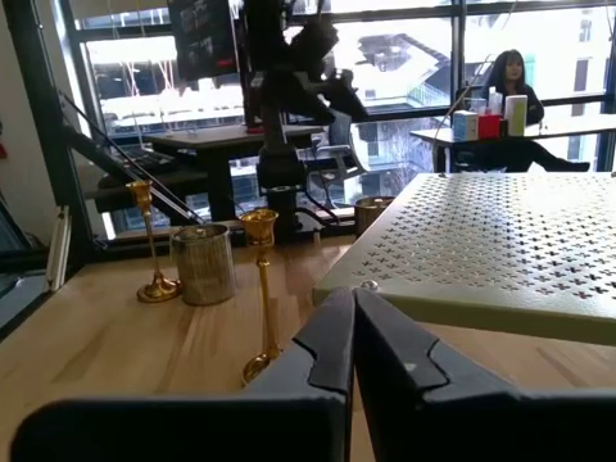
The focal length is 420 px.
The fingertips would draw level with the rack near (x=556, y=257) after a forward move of 5.0 inches.
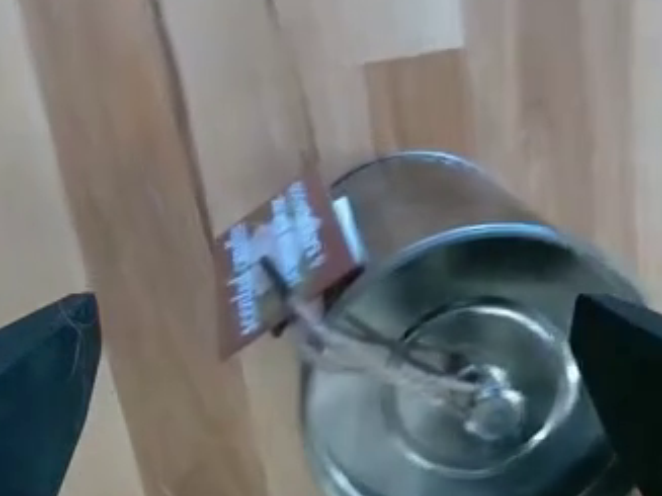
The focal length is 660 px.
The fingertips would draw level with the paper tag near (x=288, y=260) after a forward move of 1.3 inches.
